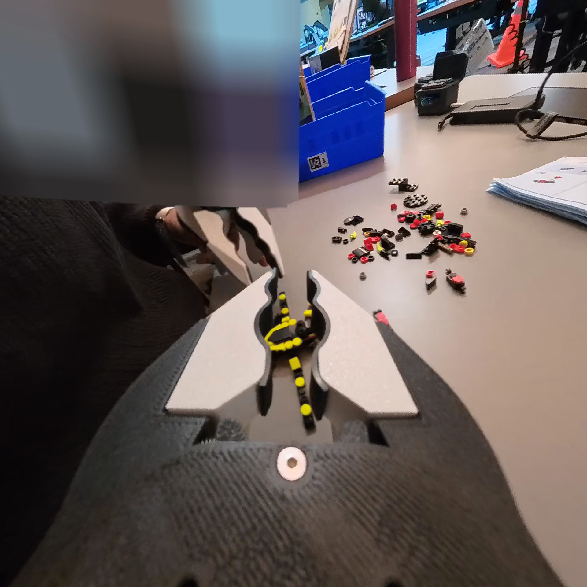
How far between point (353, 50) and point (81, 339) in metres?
4.86

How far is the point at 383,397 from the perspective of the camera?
0.07 metres

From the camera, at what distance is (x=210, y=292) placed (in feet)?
1.24

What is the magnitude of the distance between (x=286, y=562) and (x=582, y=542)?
0.17m

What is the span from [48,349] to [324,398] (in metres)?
0.20

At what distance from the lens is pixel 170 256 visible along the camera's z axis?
0.40m

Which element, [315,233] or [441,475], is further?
[315,233]

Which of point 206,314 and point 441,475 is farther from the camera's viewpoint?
point 206,314

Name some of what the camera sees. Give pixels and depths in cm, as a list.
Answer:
- blue bin [343, 127]: 46.5 cm
- model [286, 336]: 23.1 cm
- instruction booklet [546, 187]: 27.3 cm

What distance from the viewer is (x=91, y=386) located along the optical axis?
191 mm

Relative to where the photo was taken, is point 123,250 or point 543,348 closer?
point 543,348

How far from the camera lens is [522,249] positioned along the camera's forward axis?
0.24 meters

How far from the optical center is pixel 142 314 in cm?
25.7

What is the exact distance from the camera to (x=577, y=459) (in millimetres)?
134

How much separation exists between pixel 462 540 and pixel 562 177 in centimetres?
40.0

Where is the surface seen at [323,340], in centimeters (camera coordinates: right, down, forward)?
(1.1, 1.7, 8.7)

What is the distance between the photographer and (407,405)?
0.213 feet

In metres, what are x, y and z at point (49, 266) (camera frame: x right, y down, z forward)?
(-0.177, -0.020, 0.179)
